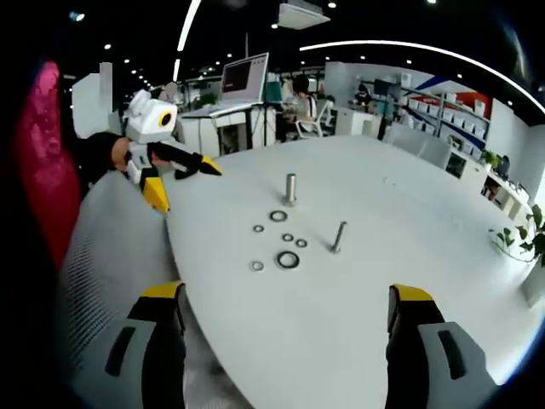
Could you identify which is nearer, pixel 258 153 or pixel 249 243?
pixel 249 243

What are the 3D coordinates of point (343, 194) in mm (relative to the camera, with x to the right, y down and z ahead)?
(155, -32, 415)

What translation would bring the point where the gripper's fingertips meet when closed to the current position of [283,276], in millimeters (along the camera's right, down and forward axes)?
(2, 33, 113)

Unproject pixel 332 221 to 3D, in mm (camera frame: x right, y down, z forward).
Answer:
(102, 27, 335)

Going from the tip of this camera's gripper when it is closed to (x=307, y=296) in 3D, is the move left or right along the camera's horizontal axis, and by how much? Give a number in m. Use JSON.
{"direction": "right", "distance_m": 0.033}

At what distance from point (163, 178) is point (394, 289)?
61.0 cm

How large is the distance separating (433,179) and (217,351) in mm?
871

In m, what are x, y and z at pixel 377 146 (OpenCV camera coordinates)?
(0.533, -0.333, 0.833)

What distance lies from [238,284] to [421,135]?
1.183 metres

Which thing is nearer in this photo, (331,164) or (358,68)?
(331,164)

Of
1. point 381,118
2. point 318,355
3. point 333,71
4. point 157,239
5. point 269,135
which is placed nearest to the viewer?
point 318,355

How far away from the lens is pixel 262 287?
223 mm

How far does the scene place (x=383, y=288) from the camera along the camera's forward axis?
21.3 cm

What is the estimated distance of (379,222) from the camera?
332 millimetres

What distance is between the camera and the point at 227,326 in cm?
17.5

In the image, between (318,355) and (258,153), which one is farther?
(258,153)

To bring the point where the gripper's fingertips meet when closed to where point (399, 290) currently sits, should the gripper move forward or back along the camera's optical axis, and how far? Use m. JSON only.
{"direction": "back", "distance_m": 0.047}

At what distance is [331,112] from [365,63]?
190.2 cm

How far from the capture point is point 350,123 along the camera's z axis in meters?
2.629

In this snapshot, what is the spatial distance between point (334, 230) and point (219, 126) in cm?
198.2

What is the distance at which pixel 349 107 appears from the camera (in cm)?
324.7

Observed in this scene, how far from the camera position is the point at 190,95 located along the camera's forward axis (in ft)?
11.207

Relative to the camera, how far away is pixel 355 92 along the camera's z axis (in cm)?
306.2

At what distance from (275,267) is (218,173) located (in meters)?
0.180

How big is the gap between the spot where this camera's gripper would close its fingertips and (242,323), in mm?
105

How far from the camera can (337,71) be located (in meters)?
3.212

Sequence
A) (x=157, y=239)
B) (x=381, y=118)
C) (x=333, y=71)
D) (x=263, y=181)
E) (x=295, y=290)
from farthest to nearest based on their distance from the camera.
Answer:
(x=333, y=71) → (x=381, y=118) → (x=263, y=181) → (x=157, y=239) → (x=295, y=290)
